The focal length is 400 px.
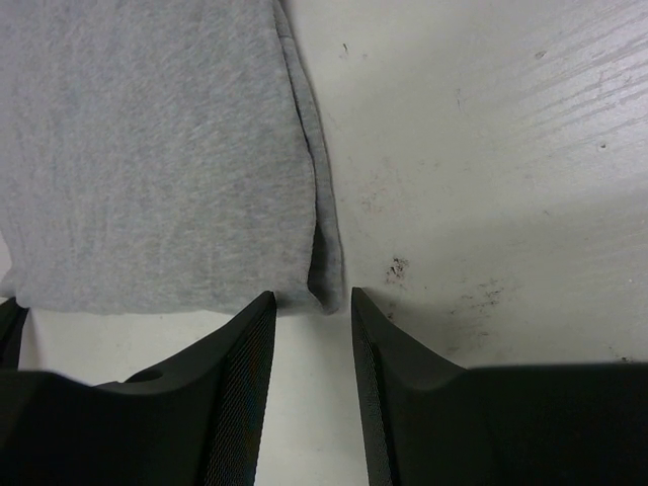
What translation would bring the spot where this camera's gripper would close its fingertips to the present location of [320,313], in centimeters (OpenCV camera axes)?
(0.3, 0.8, 1.4)

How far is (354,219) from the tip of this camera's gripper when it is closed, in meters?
0.033

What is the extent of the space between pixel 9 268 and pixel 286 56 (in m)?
0.452

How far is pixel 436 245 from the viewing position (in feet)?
0.423

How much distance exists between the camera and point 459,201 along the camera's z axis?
0.402 ft

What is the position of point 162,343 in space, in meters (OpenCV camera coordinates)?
(-0.103, 0.061, 0.249)

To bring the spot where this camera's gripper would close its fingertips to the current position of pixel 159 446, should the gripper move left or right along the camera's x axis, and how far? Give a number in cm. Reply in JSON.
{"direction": "left", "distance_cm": 1.9}

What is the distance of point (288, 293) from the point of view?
0.553 ft

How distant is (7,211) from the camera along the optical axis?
0.407 meters

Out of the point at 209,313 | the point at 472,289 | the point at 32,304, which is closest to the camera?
the point at 472,289

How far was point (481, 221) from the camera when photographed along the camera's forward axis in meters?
0.119

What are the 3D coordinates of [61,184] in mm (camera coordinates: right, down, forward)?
(-209, -49, 312)

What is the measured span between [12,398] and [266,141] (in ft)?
0.483

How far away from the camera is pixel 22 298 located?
40.9 cm

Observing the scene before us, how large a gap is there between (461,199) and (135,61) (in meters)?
0.199

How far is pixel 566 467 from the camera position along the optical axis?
29mm

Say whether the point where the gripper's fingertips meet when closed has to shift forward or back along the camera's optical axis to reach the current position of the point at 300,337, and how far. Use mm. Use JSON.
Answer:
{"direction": "forward", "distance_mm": 24}

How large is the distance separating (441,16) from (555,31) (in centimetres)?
3.2

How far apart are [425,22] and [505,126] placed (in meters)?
0.041

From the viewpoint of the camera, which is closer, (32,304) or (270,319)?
(270,319)

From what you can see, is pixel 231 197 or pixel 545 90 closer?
pixel 545 90

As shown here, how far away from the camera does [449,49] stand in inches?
4.62

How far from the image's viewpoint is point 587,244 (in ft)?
0.339

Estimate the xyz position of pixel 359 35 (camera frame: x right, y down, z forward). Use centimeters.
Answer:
(1.2, -7.2, 13.4)

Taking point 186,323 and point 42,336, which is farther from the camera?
point 42,336

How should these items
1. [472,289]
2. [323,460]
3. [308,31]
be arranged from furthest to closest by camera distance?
[323,460]
[308,31]
[472,289]
